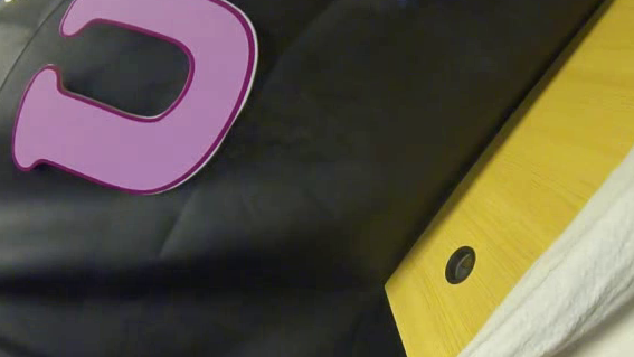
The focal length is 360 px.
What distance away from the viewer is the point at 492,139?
468mm

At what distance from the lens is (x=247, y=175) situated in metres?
0.432

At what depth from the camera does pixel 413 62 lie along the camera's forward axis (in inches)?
16.44

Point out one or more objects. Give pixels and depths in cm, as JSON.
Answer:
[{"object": "yellow wooden table", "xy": [562, 138], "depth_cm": 37.2}]

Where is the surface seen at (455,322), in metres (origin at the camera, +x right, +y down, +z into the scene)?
(0.158, 0.186, 0.357)

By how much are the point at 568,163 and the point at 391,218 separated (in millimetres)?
249

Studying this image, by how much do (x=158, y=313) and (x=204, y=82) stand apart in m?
0.338

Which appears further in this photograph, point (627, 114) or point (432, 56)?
point (432, 56)

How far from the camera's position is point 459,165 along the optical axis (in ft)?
1.551

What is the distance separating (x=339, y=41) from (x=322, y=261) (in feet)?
1.066

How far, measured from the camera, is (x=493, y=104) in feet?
1.474

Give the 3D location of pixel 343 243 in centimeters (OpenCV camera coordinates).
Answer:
(3.6, 10.1, 48.3)

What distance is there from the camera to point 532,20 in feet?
1.356

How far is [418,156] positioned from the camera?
460mm

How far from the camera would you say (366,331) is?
50.3 centimetres

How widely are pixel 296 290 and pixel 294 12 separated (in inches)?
16.16

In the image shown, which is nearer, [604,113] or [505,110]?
[604,113]
